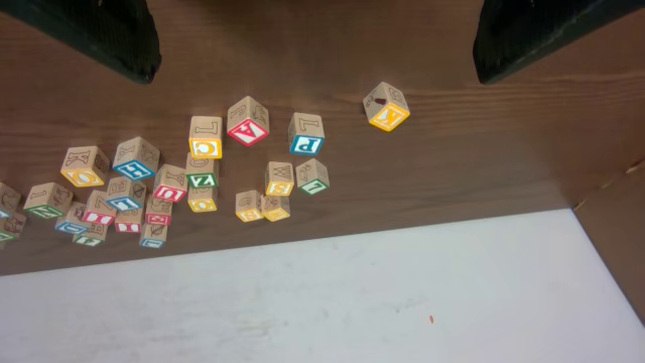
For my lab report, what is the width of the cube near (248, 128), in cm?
I'd say 4.3 centimeters.
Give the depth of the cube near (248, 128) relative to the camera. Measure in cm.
30.3 centimeters from the camera.
